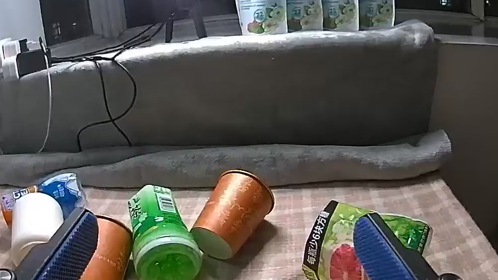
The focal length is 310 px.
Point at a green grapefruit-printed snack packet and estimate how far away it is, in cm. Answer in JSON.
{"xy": [332, 265], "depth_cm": 21.8}
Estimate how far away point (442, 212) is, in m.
0.302
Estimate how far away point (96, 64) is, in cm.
45.3
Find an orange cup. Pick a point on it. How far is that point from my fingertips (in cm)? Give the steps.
Where the fingertips would meet: pixel (226, 211), depth ≈ 12.9 cm
Orange cup: pixel (239, 201), depth ≈ 31.6 cm
Forward = object depth - fingertip depth = 31.6 - 12.9 = 18.7 cm
Right of the fingertips ≈ 1.5 cm
Down from the fingertips ≈ 4.3 cm
Straight-line distance = sqrt(forward^2 + right^2 + down^2) = sqrt(18.7^2 + 1.5^2 + 4.3^2) = 19.2 cm
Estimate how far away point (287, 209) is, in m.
0.380
